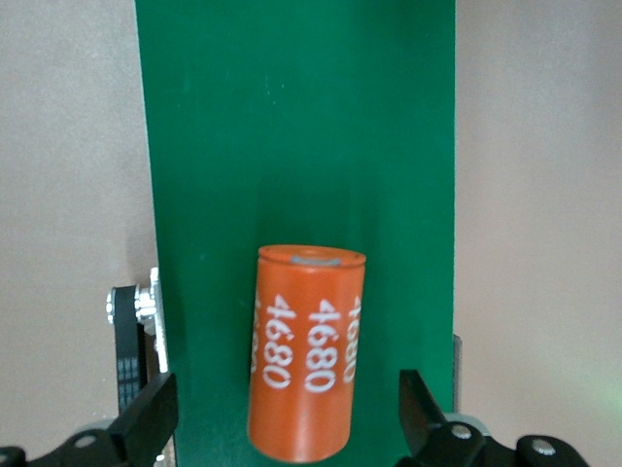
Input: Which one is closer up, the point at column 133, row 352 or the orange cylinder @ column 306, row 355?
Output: the orange cylinder @ column 306, row 355
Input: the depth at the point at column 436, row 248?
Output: 19.8 centimeters
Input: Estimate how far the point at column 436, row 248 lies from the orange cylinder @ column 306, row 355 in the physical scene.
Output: 9.5 centimeters
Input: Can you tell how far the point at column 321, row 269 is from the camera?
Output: 14.1 centimeters
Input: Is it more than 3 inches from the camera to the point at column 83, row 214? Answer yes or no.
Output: yes
